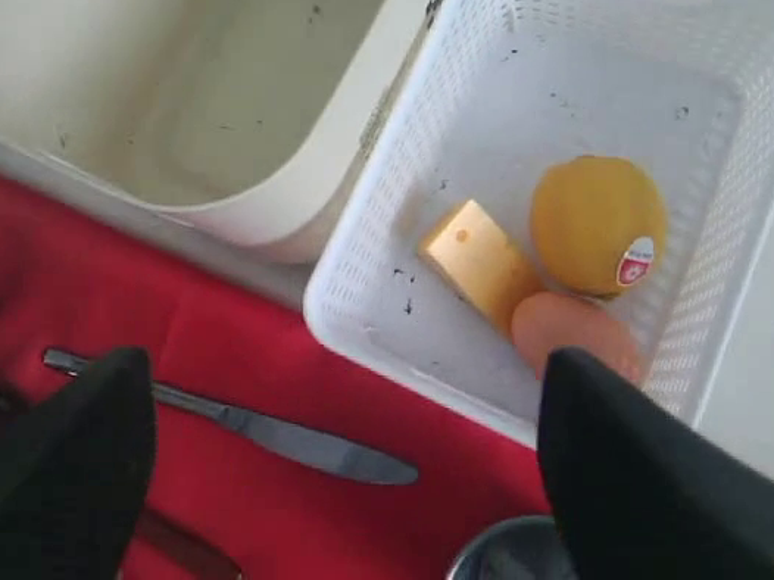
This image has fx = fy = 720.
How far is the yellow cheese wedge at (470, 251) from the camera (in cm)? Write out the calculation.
Real span: about 5.5 cm
Edge pixels: (440, 221), (520, 301)
Apparent span = sqrt((520 - 440)^2 + (301 - 221)^2) = 113 px
Depth = focal length * real span / apparent span = 720 * 5.5 / 113 = 35.0 cm
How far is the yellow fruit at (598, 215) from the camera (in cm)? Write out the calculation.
Real span: about 6.0 cm
Edge pixels: (598, 158), (598, 295)
Apparent span = 295 - 158 = 137 px
Depth = focal length * real span / apparent span = 720 * 6.0 / 137 = 31.5 cm
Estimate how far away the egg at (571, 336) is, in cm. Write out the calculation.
Real span: about 5.3 cm
Edge pixels: (513, 333), (635, 340)
Apparent span = sqrt((635 - 513)^2 + (340 - 333)^2) = 122 px
Depth = focal length * real span / apparent span = 720 * 5.3 / 122 = 31.3 cm
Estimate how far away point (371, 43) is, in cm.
26.2
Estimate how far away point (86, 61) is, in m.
0.378
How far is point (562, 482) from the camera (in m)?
0.110
